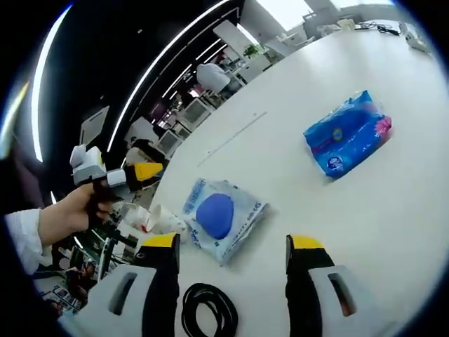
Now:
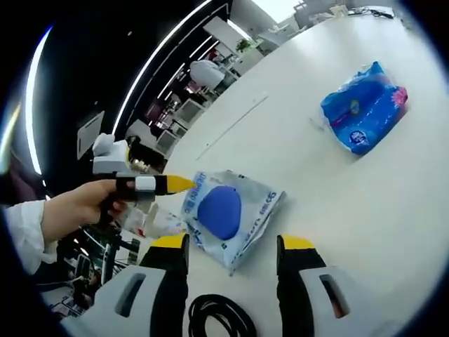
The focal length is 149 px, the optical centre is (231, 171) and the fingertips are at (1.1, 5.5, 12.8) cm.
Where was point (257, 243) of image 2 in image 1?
[242, 243]
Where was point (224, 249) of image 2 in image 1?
[216, 247]
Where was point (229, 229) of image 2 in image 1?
[221, 231]
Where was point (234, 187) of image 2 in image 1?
[229, 195]
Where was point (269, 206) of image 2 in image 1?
[254, 214]
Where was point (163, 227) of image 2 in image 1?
[166, 225]
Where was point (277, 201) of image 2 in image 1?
[261, 211]
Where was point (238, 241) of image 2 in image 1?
[228, 241]
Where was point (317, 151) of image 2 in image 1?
[300, 170]
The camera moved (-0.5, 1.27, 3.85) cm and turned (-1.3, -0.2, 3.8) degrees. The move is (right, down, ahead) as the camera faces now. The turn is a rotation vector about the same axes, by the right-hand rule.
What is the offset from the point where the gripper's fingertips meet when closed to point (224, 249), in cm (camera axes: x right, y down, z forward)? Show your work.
Same point in image 1: (216, 247)
Lens distortion: small
Corrected for the turn = (216, 247) rotated by (1.3, 0.2, -3.8) degrees = (222, 244)
Disparity in y = 244 − 249 = -5 px, too small to triangulate
Estimated depth ≈ 17.2 cm
Right of the camera ≈ -0.9 cm
Down from the camera ≈ 10.0 cm
Offset = (right, down, depth) − fingertips = (-0.9, 10.0, 17.2) − (1.1, 5.5, 12.8) = (-2.0, 4.5, 4.4) cm
Would the fingertips close on that exact spot? no
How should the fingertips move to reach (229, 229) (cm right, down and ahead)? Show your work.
Same point in image 1: (221, 231)
Lens distortion: small
Corrected for the turn = (221, 231) rotated by (1.3, 0.2, -3.8) degrees = (225, 228)
Disparity in x = 225 − 229 = -4 px, too small to triangulate
Estimated depth ≈ 18.2 cm
Right of the camera ≈ -0.3 cm
Down from the camera ≈ 7.6 cm
Offset = (right, down, depth) − fingertips = (-0.3, 7.6, 18.2) − (1.1, 5.5, 12.8) = (-1.4, 2.1, 5.4) cm
Would the fingertips close on that exact spot? no
